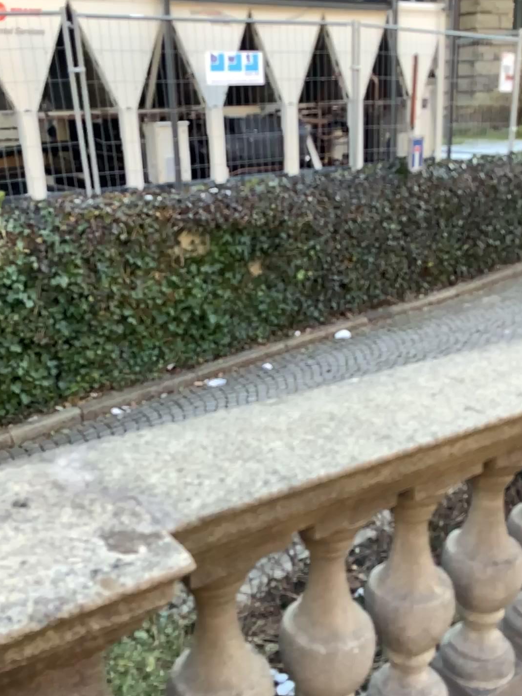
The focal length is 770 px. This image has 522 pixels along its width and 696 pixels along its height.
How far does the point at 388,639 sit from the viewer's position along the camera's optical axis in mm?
1716

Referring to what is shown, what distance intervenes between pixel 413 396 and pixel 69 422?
0.67m

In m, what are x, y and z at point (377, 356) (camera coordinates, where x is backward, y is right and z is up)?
(-1.82, 0.27, -0.02)

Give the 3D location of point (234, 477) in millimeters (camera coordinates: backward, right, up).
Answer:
(-1202, -41, -200)

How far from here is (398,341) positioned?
75.8 inches

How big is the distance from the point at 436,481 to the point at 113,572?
0.79 meters

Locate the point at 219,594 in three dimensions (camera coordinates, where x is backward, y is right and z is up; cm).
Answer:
(-138, -7, -44)

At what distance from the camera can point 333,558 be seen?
1539 mm

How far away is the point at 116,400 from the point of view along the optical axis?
154cm

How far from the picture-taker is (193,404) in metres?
1.52

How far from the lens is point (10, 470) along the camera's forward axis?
3.96 feet

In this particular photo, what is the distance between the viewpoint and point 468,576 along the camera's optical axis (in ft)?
6.12

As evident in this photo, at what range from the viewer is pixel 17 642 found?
3.00 ft

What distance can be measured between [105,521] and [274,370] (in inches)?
28.5

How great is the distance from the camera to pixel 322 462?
1.27 metres
